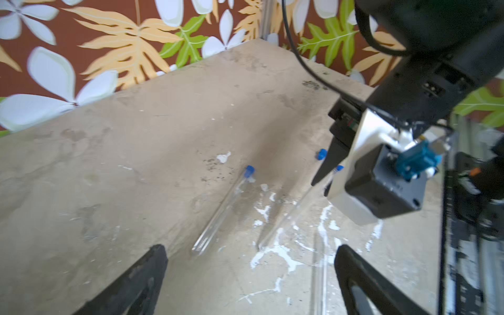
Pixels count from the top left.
- the test tube at <202, 244> distance along gripper axis: 11.0 centimetres
- claw tip to the blue stopper at <249, 171> distance: 22.9 centimetres
- the test tube at <202, 244> left or right of hand: Left
